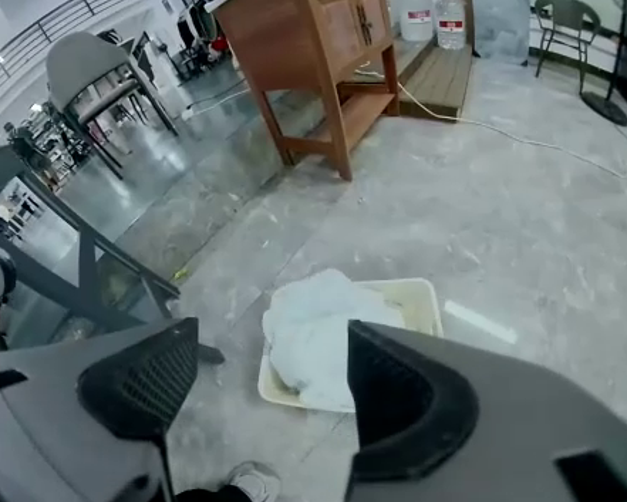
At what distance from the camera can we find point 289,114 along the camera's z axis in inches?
35.94

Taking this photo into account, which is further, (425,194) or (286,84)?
(425,194)

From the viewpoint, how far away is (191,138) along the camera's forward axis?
0.886 meters

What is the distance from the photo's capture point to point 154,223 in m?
0.652

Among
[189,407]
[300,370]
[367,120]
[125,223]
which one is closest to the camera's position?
[300,370]

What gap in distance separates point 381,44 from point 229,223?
3.313 feet

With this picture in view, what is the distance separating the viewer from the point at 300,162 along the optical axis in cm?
100.8

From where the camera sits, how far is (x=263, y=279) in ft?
2.372

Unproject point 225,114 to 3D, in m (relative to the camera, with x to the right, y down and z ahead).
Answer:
(-0.451, -0.731, 0.932)

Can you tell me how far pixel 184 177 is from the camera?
670 mm

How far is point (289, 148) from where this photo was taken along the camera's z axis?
0.900m

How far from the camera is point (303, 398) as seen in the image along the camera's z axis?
39.7cm

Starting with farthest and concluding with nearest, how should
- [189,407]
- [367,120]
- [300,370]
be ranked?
[367,120] > [189,407] > [300,370]

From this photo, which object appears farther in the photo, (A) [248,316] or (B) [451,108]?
(B) [451,108]

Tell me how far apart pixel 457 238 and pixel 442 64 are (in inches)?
54.58

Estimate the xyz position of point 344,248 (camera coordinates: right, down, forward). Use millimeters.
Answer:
(103, -8, 718)

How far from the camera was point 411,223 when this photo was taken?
70.6 cm

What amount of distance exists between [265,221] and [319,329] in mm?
552

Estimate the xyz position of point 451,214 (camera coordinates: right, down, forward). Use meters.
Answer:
(0.471, -0.110, 0.688)

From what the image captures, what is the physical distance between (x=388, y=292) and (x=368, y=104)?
90.5cm

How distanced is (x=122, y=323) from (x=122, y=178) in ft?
3.680

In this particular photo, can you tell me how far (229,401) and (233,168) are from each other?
84.5cm
